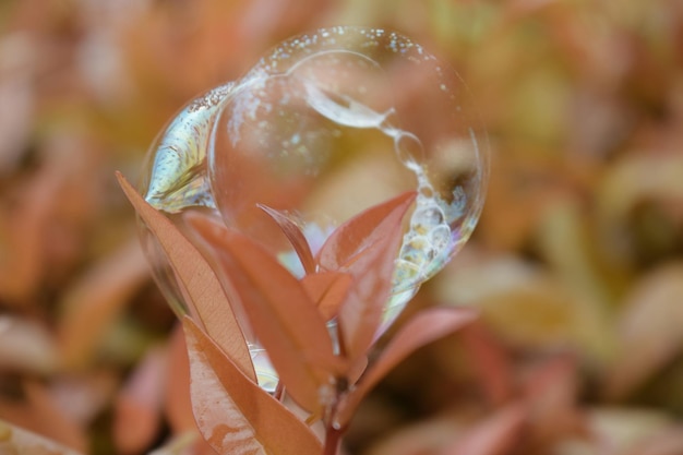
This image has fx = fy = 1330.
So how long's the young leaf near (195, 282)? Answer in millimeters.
40
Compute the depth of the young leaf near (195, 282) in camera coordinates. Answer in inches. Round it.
8
